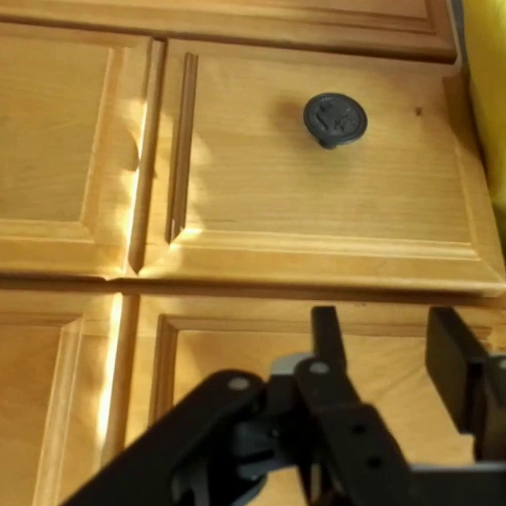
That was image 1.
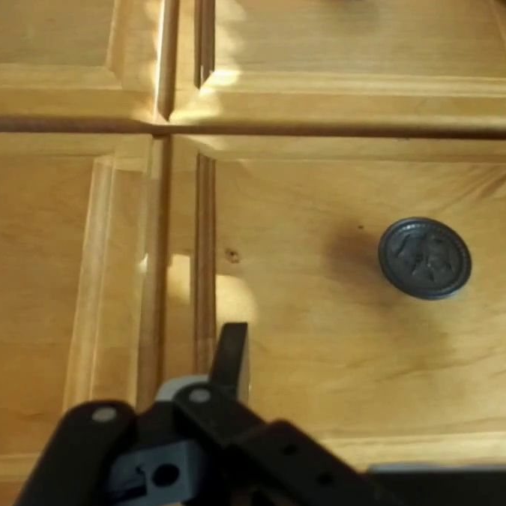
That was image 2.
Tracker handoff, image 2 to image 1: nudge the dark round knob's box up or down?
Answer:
up
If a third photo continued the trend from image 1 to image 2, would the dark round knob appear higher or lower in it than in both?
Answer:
lower
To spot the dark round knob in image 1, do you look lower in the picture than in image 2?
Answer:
no
